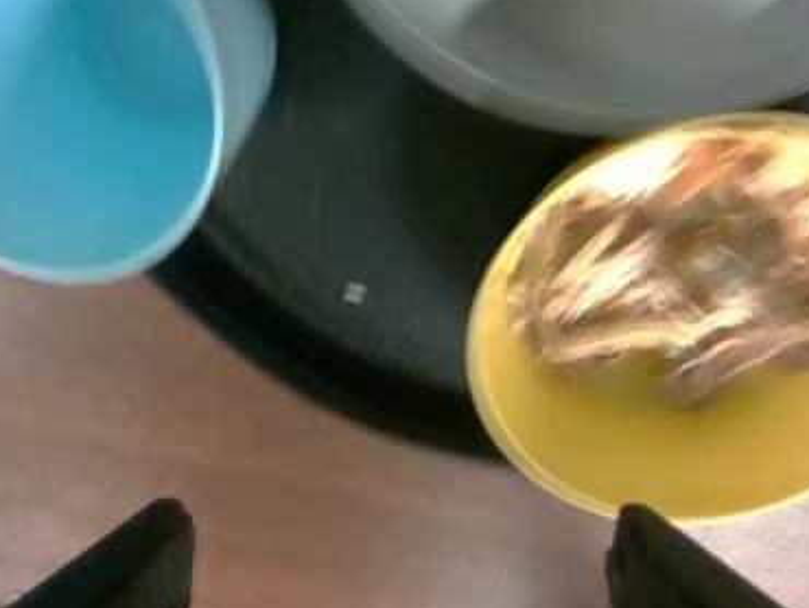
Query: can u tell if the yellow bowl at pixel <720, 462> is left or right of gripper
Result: Going by the photo, right.
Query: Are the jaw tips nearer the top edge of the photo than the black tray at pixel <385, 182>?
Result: No.
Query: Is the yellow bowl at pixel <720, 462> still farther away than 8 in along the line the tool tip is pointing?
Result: No
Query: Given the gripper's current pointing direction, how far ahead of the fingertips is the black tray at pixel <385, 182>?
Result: I'd say 5.6 in.
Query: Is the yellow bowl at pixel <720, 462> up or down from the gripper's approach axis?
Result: It's down in the gripper's frame.
